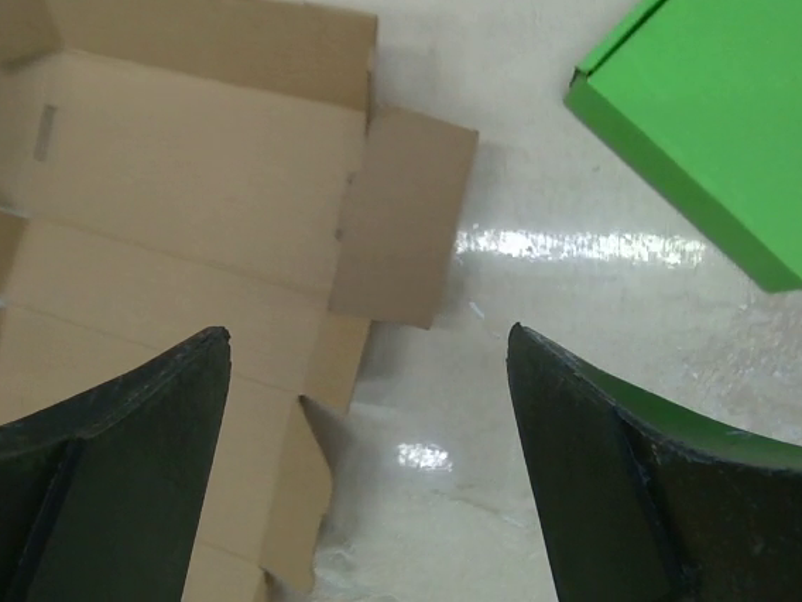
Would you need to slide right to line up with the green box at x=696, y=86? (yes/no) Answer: Yes
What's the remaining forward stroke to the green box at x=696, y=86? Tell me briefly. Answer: The along-axis distance from the fingertips to the green box at x=696, y=86 works out to 0.116m.
